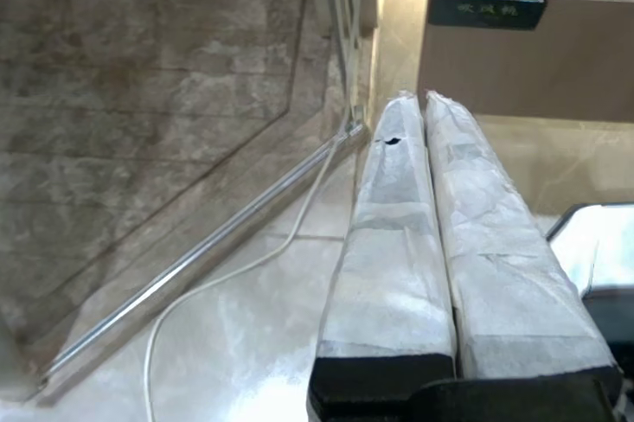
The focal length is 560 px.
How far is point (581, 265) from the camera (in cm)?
50.1
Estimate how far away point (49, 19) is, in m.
0.830
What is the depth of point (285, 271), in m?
0.717
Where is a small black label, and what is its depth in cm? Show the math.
Pixel: (487, 10)
Endpoints: (427, 8), (542, 14)
Size in the image = √((542 - 427)² + (14 - 8)²) = 115 px
Real size ≈ 8.8 cm
Depth = focal length × real size / size in the image = 560 × 8.8 / 115 = 42.9 cm
